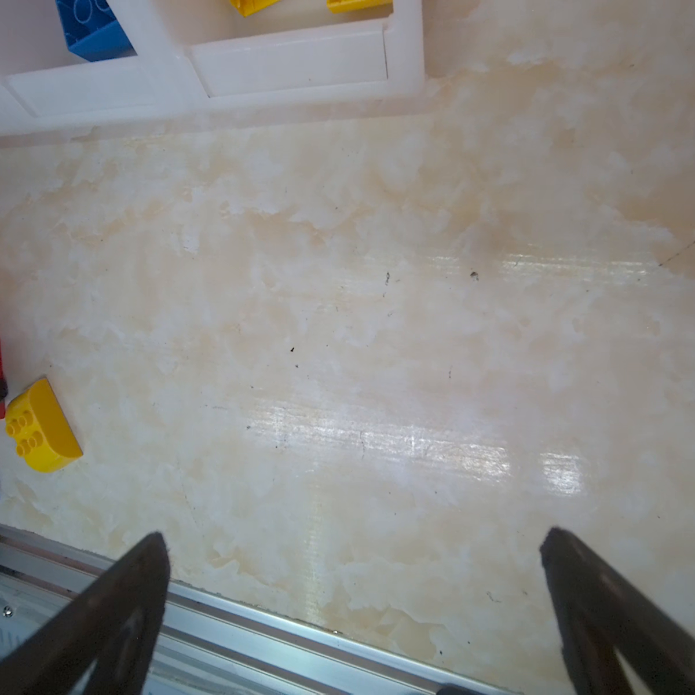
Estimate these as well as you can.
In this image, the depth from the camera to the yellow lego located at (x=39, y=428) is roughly 28.7 centimetres.
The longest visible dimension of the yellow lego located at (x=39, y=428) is 5.9 centimetres.
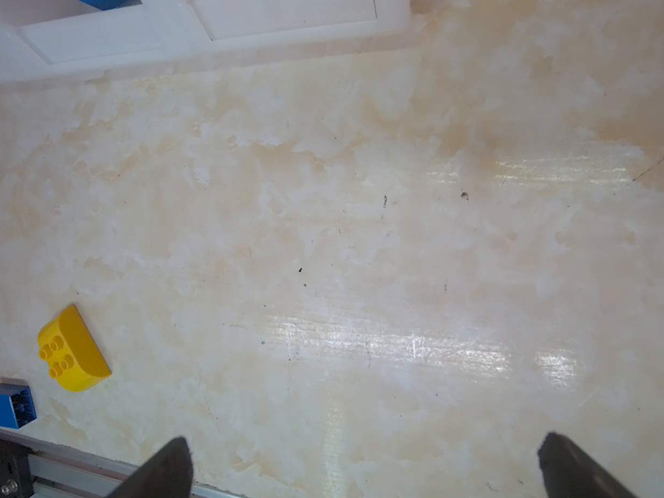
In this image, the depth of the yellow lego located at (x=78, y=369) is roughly 28.9 centimetres.
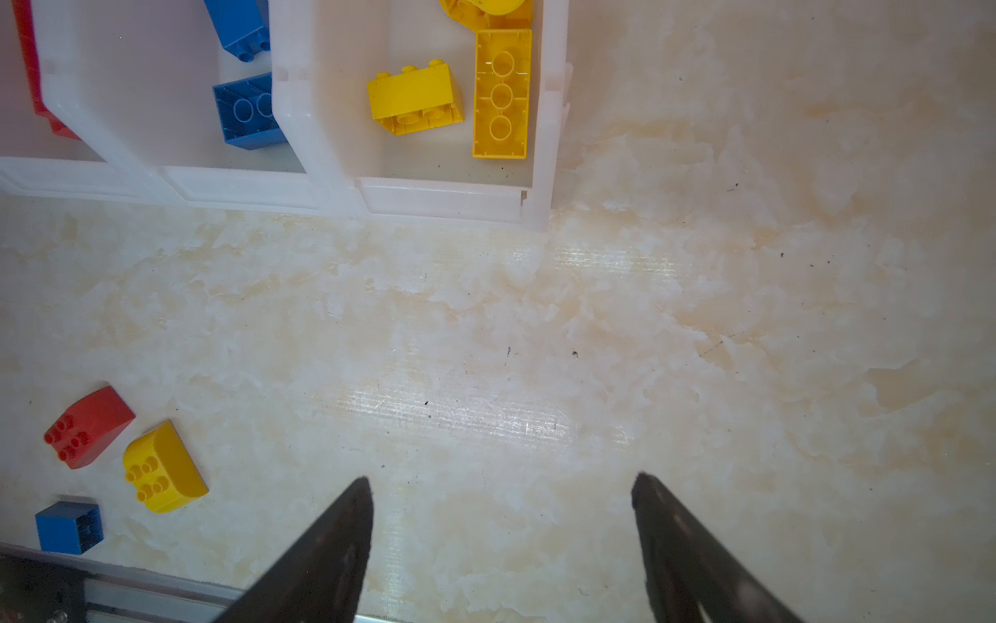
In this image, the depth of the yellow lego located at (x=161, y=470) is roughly 26.5 centimetres.
